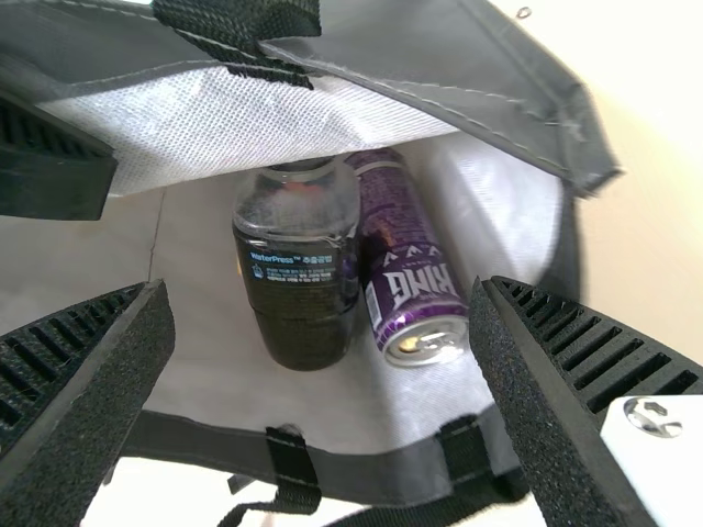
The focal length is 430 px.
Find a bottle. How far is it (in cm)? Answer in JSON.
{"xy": [297, 209], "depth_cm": 20.3}
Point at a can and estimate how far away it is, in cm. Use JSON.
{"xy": [419, 312], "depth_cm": 22.2}
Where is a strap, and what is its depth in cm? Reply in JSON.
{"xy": [299, 494], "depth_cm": 20.0}
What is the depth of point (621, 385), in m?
0.072
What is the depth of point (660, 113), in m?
0.295
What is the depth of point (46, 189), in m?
0.120
